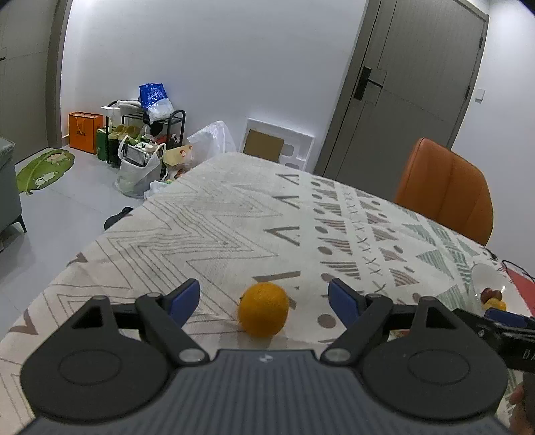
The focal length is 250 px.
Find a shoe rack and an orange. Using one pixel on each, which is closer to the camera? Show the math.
Shoe rack: pixel (147, 134), depth ~ 157.9 cm
Orange: pixel (263, 309), depth ~ 16.6 cm
Compare the depths: 16.6 < 157.9
Closer to the camera: orange
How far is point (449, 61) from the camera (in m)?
1.045
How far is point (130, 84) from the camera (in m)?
1.560
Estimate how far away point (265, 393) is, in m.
0.046
